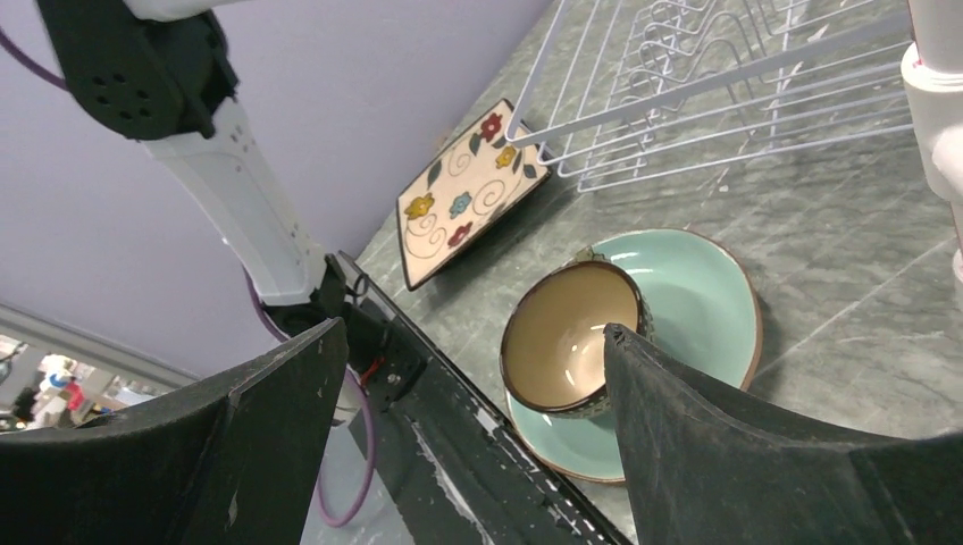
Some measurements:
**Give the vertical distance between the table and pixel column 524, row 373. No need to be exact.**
0.05 metres.

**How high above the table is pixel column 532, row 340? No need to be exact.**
0.05 metres.

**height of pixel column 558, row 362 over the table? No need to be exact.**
0.03 metres.

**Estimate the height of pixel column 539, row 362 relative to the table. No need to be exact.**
0.04 metres.

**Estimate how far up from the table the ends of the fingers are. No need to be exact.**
0.22 metres.

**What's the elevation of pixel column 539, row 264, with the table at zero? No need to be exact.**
0.00 metres.

